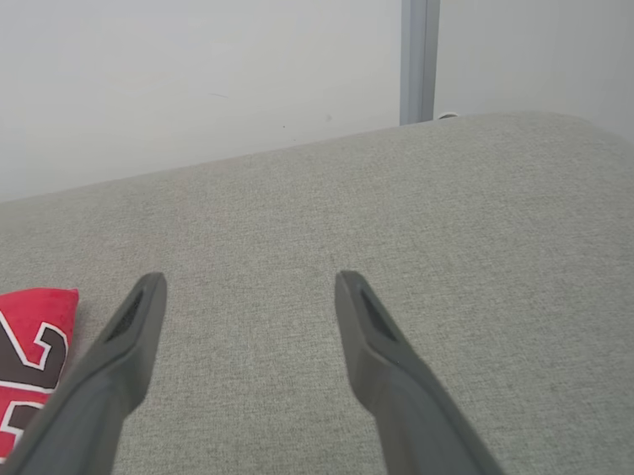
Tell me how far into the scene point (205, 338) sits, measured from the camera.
24.3 cm.

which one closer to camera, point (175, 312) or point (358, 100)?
Point (175, 312).

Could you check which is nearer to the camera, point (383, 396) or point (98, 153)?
Point (383, 396).

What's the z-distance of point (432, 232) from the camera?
30.6 cm.

